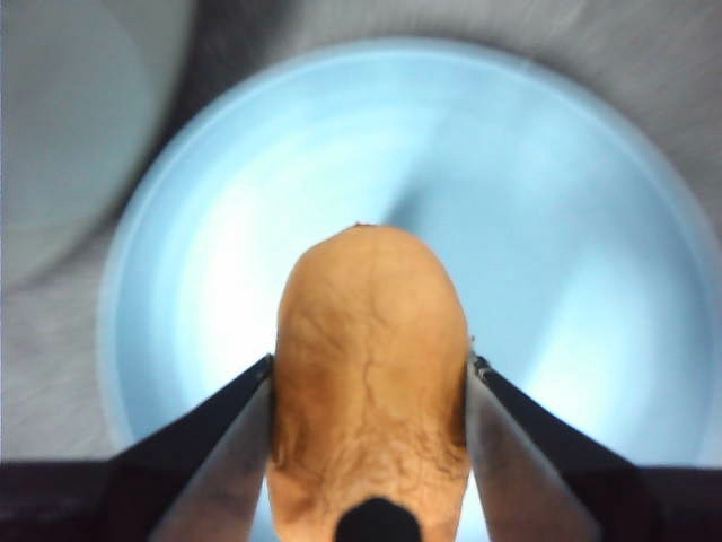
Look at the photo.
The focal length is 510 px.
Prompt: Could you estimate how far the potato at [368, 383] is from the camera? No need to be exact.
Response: Roughly 11 cm

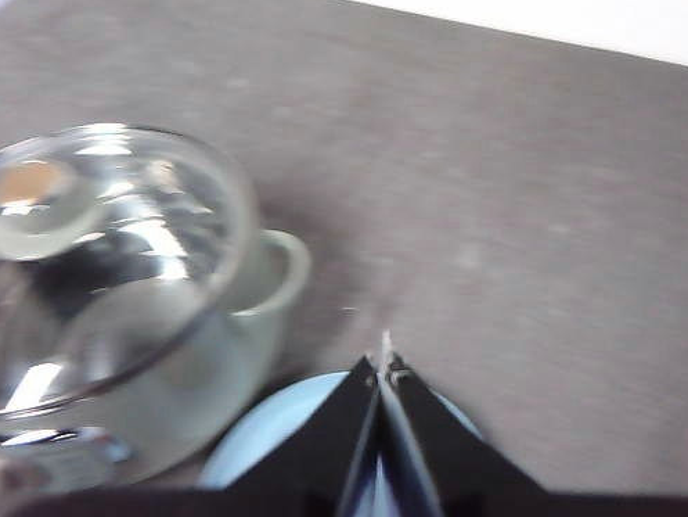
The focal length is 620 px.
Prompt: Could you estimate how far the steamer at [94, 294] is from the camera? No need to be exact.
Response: Roughly 55 cm

